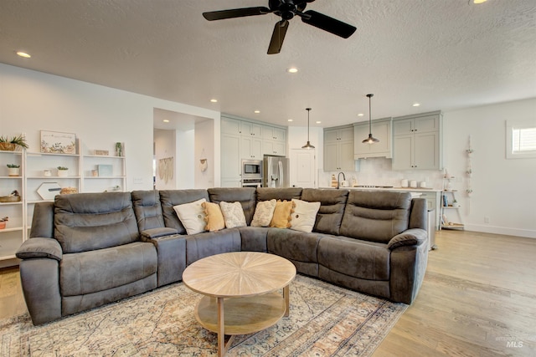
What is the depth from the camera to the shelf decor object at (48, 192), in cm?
367.0
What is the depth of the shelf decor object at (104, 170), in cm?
412.9
